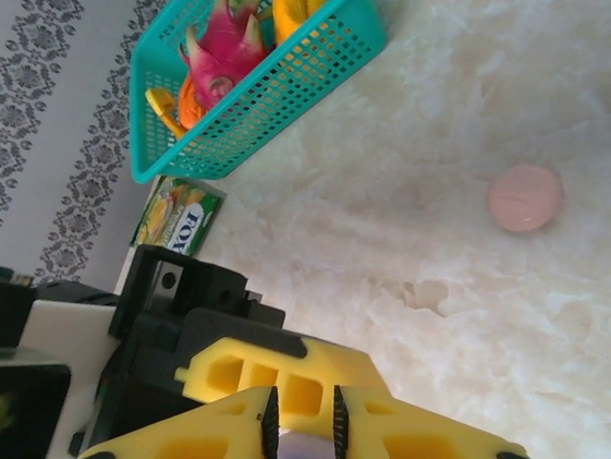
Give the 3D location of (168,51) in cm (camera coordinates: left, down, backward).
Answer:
(20.0, -25.8, -62.9)

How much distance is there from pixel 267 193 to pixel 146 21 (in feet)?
1.360

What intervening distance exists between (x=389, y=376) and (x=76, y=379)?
266 mm

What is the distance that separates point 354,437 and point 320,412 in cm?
4.6

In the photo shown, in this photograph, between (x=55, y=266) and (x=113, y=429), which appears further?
(x=55, y=266)

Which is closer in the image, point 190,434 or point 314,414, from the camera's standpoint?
point 190,434

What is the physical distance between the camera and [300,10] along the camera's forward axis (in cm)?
47.5

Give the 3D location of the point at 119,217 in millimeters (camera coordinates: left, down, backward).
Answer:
(320, -20, -732)

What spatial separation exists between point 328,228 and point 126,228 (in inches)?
17.96

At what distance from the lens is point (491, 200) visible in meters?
0.317

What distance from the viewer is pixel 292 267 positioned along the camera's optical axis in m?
0.452

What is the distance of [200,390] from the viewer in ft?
0.394

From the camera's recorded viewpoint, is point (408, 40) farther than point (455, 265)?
Yes

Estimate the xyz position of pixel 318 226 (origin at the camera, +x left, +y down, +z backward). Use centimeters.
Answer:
(-1.3, -0.3, -44.5)

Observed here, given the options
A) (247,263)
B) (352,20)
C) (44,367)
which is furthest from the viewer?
(247,263)

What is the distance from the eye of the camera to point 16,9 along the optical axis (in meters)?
0.585

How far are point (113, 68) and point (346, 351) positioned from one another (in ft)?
2.317

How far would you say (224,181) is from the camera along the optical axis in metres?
0.573

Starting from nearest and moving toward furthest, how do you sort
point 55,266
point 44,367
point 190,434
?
point 190,434, point 44,367, point 55,266

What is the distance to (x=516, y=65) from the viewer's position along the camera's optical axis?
13.93 inches

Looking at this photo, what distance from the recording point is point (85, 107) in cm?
66.5

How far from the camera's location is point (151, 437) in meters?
0.067

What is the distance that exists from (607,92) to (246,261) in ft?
1.212
